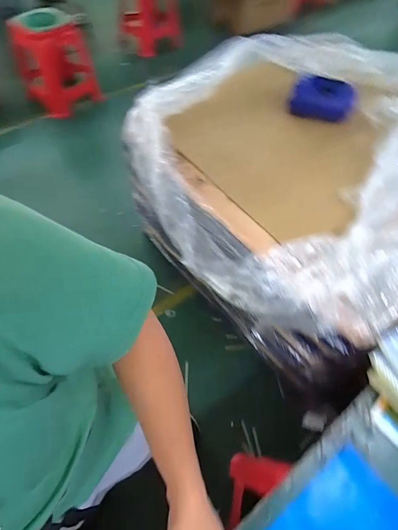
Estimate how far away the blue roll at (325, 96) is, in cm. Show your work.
Opposite edges: (290, 93), (353, 104)
True span ≈ 23.3 cm
Span in pixels = sqrt((353 - 290)^2 + (104 - 93)^2) = 64 px
Focal length ≈ 330 px
Distance from the camera = focal length * true span / span in pixels = 330 * 23.3 / 64 = 120.1 cm
